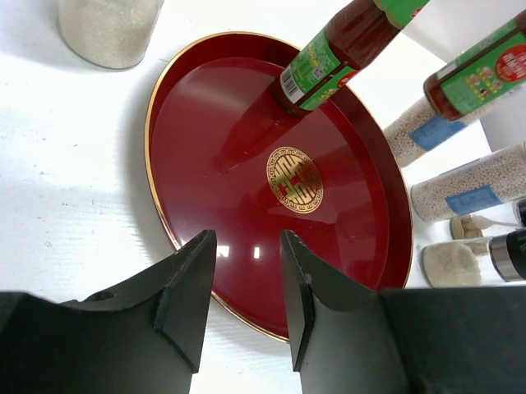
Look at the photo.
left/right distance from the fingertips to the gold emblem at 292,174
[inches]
1.6 in right.
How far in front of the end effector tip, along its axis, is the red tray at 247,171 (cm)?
Around 12.0 cm.
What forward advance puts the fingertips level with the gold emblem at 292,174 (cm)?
Around 14.0 cm.
